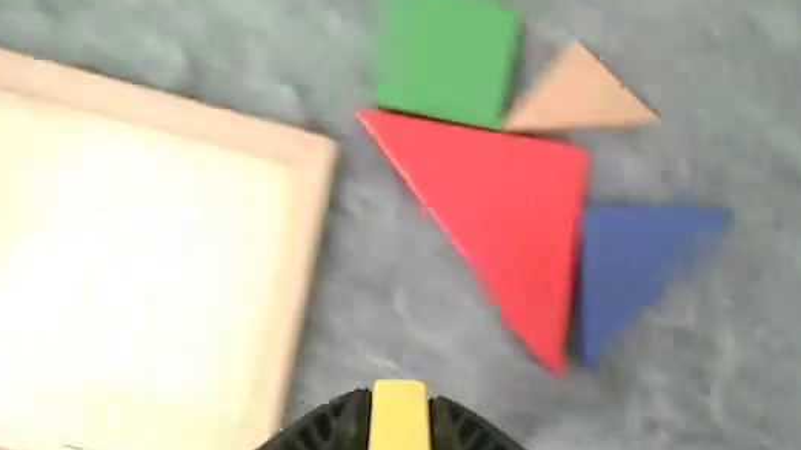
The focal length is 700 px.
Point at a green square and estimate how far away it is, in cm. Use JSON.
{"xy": [448, 51], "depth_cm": 20.1}
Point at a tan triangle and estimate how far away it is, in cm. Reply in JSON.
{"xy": [575, 92], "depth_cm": 20.7}
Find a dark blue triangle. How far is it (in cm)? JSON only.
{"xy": [637, 252], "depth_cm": 21.1}
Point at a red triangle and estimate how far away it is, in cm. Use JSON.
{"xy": [506, 214], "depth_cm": 20.6}
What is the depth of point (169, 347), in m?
0.206
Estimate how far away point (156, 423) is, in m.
0.208
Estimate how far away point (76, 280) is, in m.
0.203
